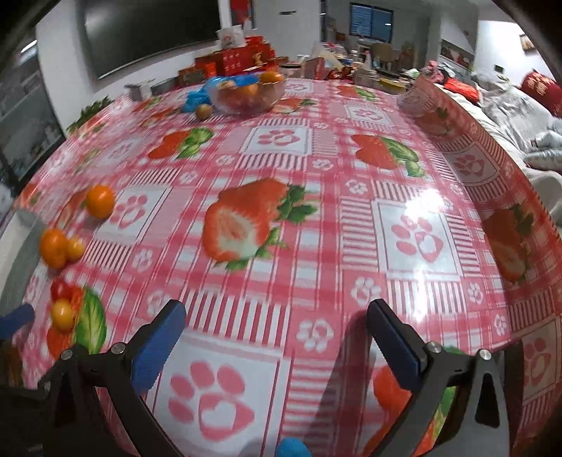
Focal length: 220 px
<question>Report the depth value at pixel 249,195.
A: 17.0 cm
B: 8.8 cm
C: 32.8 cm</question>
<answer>A</answer>
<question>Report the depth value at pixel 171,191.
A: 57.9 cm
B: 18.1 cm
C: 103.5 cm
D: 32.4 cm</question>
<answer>B</answer>
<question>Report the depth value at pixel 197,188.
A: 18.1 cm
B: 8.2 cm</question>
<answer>A</answer>
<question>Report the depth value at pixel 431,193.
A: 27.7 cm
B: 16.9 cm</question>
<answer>B</answer>
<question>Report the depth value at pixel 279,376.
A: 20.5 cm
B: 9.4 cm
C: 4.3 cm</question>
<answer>B</answer>
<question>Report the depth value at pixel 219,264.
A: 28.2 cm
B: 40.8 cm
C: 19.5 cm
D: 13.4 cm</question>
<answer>D</answer>
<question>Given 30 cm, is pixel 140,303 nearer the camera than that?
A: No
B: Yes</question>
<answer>B</answer>
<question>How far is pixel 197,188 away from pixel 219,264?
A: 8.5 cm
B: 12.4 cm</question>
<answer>A</answer>
